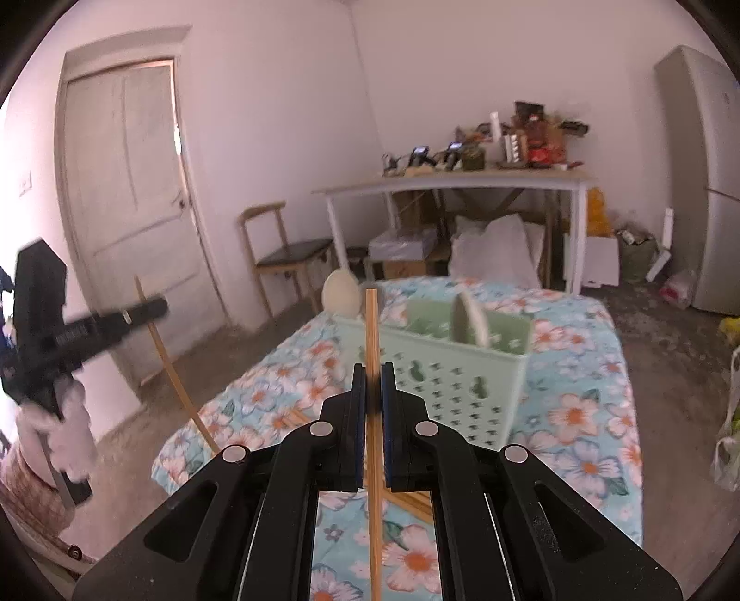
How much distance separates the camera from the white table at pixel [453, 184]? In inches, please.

The depth is 36.7in.

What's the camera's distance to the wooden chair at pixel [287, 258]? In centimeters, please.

Estimated at 142.7cm.

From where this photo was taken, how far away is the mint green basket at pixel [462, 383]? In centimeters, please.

Roughly 21.8cm from the viewpoint.

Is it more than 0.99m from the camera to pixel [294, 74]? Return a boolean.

True

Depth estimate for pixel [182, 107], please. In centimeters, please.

Approximately 105.7cm.

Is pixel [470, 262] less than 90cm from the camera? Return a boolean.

False

